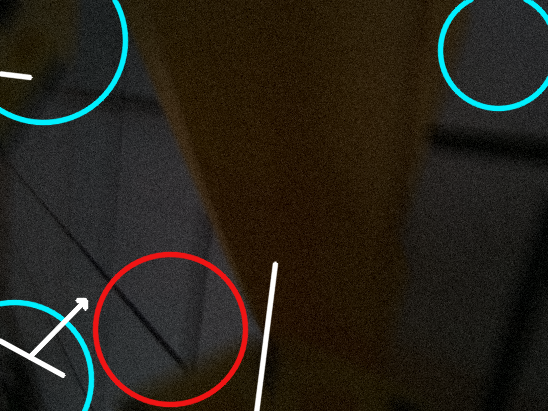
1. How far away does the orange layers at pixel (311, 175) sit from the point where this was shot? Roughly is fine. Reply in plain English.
It's 89 millimeters away.
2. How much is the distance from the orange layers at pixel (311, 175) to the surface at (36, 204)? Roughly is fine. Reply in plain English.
Roughly 388 millimeters.
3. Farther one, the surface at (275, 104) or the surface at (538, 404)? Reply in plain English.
The surface at (275, 104), it's more distant.
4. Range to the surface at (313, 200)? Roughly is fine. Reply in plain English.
Close to 89 millimeters.
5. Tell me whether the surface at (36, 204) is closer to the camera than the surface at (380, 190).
No
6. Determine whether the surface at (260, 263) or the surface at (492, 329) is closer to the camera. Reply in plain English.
It's the surface at (492, 329).
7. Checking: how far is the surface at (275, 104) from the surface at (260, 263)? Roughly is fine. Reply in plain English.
The distance is about 37 millimeters.
